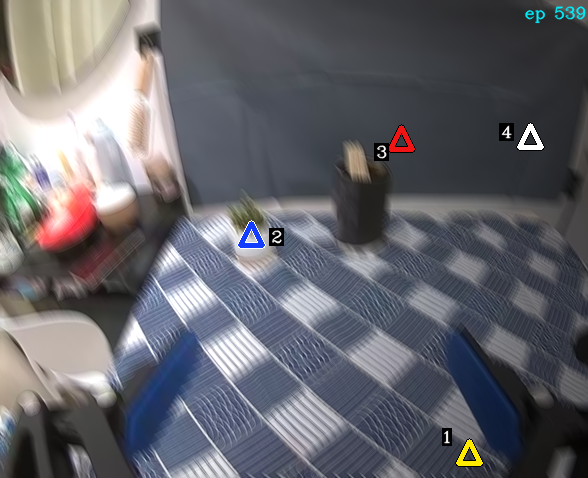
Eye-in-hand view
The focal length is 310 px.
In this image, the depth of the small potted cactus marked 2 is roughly 22 inches.
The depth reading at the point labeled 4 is 25 inches.
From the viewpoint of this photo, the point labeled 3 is 27 inches away.
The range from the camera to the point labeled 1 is 10 inches.
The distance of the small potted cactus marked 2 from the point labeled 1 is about 19 inches.
